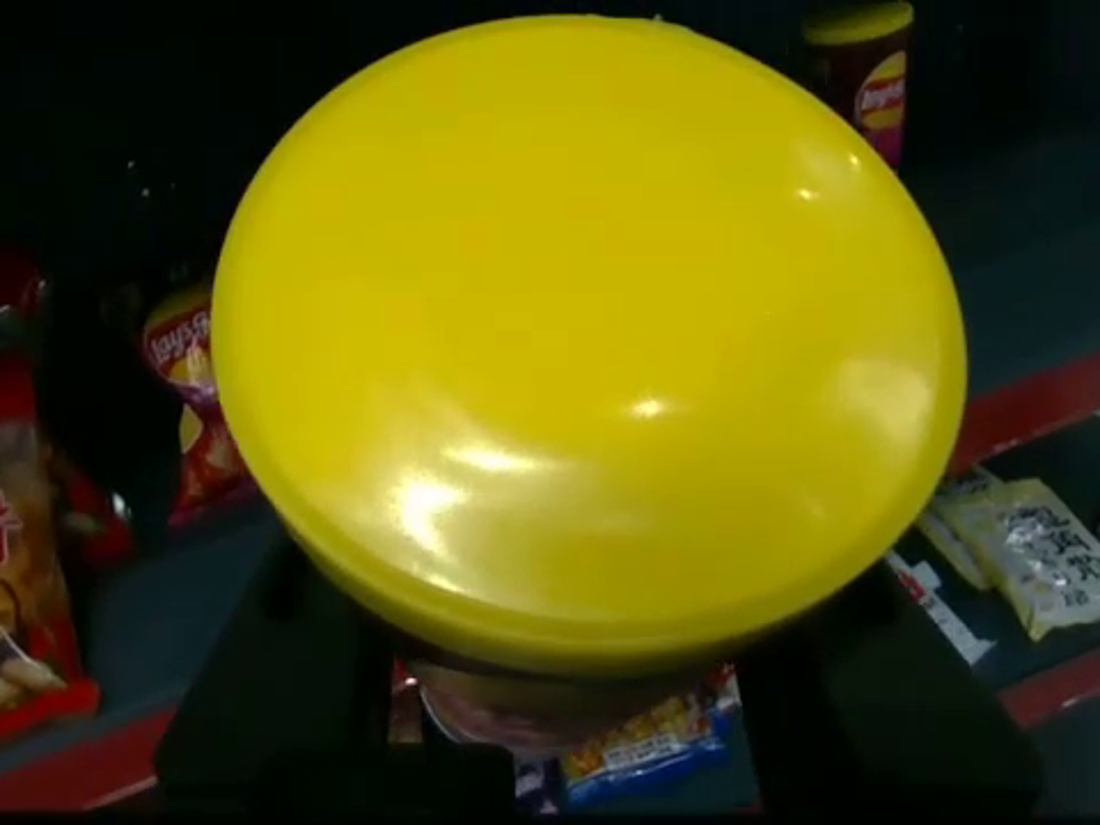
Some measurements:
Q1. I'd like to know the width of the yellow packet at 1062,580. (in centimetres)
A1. 17.9 cm

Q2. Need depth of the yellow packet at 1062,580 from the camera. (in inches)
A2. 31.2 in

